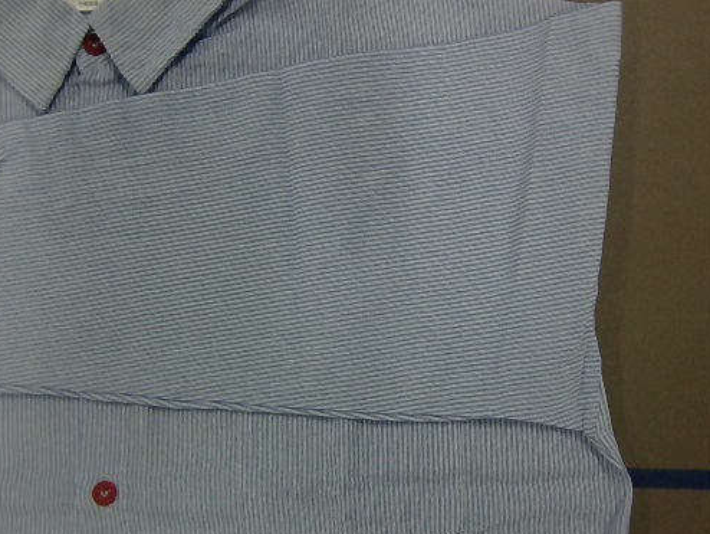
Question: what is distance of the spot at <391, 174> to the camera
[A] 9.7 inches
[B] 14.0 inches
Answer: B

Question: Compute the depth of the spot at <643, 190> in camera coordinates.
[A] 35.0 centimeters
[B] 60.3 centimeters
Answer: A

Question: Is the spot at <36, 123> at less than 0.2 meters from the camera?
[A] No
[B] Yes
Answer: A

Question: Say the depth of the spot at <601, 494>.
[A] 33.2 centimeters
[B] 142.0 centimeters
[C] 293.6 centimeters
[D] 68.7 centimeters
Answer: A

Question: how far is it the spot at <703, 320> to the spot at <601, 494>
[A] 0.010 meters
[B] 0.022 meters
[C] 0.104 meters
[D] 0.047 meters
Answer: C

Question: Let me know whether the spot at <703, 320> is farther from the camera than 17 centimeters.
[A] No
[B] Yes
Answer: B

